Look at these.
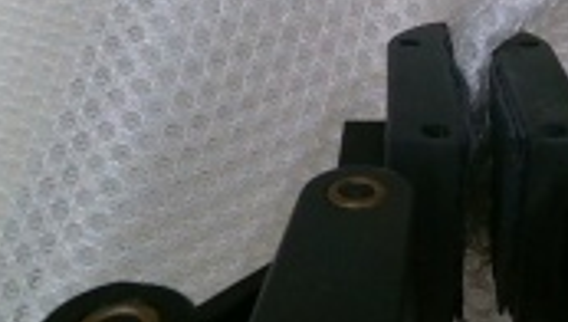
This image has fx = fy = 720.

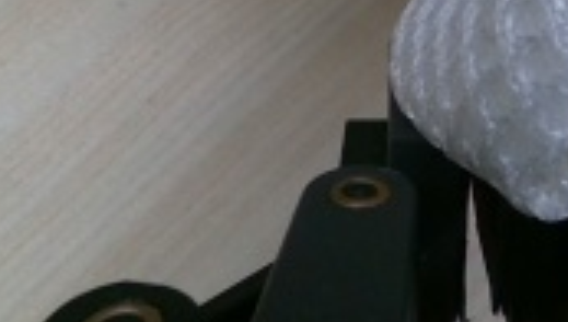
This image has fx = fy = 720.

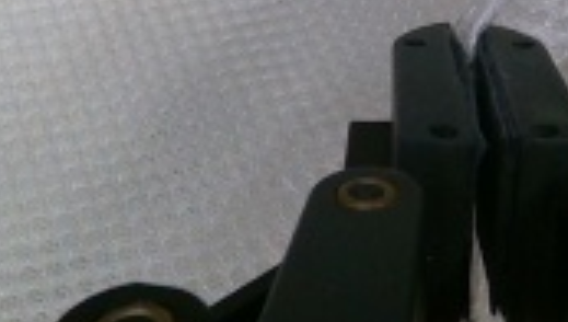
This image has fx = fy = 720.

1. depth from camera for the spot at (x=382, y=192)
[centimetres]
about 7.5 centimeters
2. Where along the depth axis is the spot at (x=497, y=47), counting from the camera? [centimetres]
about 9.2 centimeters
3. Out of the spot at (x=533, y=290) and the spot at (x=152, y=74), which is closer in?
the spot at (x=533, y=290)
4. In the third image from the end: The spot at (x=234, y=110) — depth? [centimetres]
about 13.4 centimeters
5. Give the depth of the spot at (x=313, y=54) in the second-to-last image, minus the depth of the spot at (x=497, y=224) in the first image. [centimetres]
6.0 centimeters
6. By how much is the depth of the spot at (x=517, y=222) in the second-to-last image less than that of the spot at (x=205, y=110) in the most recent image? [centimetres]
6.2 centimeters
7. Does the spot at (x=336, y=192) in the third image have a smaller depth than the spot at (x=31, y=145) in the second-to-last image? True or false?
true
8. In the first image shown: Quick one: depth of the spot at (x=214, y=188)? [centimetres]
about 13.1 centimeters
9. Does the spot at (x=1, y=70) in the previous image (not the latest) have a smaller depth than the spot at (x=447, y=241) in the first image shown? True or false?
false
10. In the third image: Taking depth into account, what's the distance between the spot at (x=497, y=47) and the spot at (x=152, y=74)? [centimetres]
about 7.5 centimeters
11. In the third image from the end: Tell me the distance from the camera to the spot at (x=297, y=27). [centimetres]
about 13.4 centimeters
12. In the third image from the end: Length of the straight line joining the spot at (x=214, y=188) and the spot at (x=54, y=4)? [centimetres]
about 5.6 centimeters
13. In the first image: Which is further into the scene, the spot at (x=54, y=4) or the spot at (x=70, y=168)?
the spot at (x=54, y=4)
